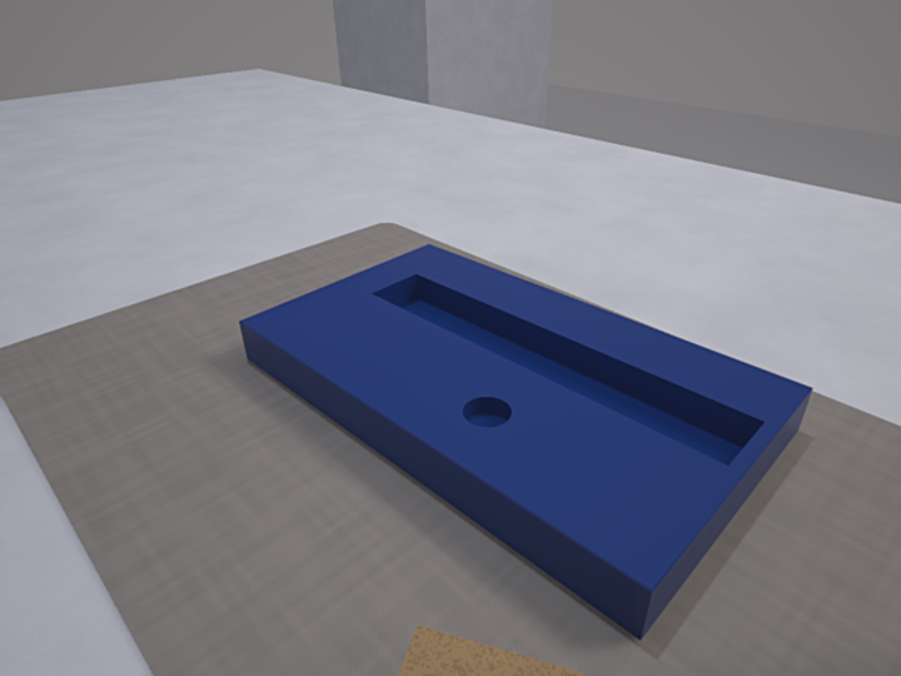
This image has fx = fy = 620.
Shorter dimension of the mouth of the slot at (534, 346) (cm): 3.2 cm
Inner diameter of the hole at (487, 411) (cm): 1.9 cm
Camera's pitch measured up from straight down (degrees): 59°
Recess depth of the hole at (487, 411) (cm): 0.8 cm
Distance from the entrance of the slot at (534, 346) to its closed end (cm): 1.5 cm
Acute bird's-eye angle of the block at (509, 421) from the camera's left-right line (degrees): 44°
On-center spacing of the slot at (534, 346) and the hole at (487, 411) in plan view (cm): 5.1 cm
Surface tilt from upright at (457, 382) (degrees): 90°
